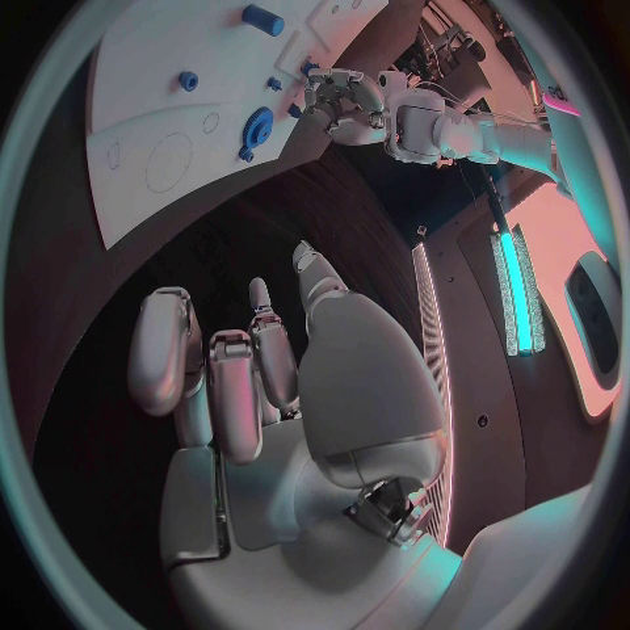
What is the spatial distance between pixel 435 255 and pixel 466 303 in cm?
96.9

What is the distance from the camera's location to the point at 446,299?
1.606 metres

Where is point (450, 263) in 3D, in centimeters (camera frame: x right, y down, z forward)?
(176.3, -52.3, 177.8)

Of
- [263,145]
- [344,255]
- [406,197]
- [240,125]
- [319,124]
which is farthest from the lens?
[406,197]

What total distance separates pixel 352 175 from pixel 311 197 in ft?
4.022

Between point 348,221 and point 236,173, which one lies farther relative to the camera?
point 348,221

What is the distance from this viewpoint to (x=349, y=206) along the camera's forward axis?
62.51 inches

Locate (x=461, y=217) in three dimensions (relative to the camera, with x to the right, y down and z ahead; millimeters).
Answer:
(2245, -1166, 1913)

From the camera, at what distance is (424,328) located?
1.694 meters

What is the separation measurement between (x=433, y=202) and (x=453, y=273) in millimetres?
1059

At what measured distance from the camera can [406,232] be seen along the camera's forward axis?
2.500 meters

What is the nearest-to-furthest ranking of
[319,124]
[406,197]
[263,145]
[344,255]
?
[263,145], [319,124], [344,255], [406,197]

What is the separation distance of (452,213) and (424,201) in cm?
50.2

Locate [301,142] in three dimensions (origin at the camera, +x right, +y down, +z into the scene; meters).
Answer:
(-0.027, -0.412, 0.433)

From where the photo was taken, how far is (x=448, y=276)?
1.728 metres

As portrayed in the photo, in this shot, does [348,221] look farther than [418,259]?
No

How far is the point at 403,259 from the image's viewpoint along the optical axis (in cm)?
216.9

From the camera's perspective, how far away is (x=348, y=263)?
1.246 m

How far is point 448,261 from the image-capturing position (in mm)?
1826

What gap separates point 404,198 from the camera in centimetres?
221.3

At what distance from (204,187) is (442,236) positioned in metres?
2.935

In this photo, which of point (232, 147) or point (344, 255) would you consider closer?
point (232, 147)

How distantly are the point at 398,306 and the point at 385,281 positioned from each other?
0.776 ft
